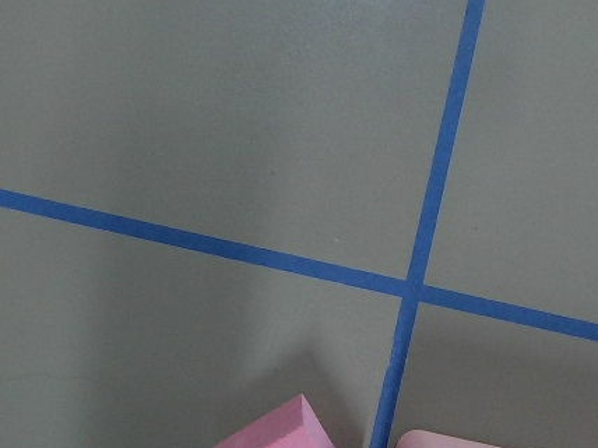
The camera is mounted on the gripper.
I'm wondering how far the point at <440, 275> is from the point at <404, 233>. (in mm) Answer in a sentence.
They're about 32 millimetres apart.
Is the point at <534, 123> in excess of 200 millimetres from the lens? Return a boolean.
true
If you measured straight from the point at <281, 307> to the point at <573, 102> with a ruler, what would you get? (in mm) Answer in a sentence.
It's about 208 millimetres.
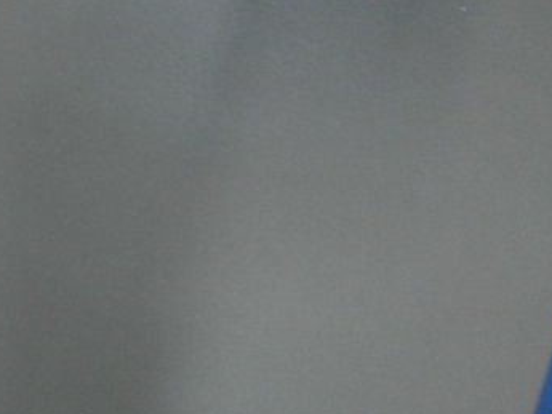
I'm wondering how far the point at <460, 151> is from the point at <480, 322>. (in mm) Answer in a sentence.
They're about 77 millimetres apart.
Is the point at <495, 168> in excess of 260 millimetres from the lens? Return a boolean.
true
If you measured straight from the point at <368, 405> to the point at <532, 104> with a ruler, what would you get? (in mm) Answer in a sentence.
It's about 153 millimetres.
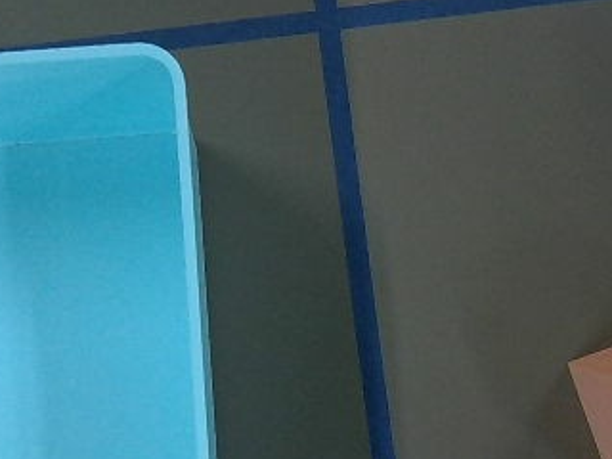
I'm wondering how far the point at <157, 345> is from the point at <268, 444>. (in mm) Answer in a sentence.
They're about 64 millimetres apart.
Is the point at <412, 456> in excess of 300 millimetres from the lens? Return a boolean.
true
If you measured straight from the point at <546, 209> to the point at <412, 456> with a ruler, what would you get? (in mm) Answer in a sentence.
It's about 123 millimetres.
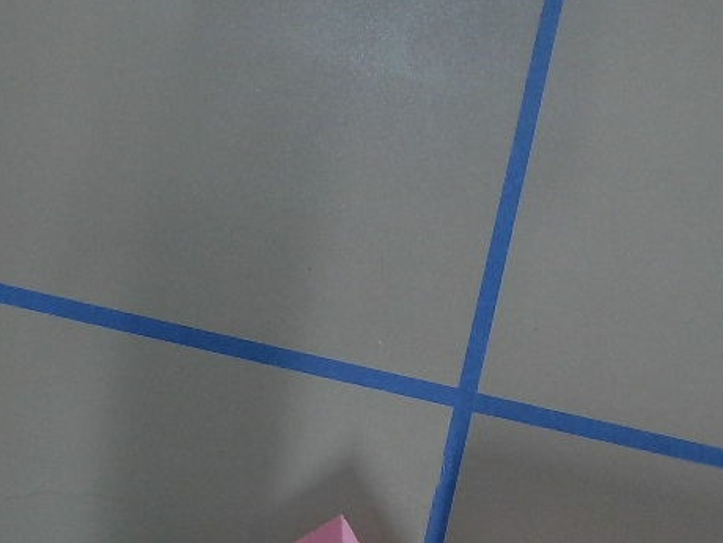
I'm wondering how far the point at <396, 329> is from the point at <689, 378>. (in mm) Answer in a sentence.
They're about 155 millimetres apart.
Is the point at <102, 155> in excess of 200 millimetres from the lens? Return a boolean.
true
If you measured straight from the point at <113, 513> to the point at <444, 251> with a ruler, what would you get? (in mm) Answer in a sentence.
It's about 219 millimetres.
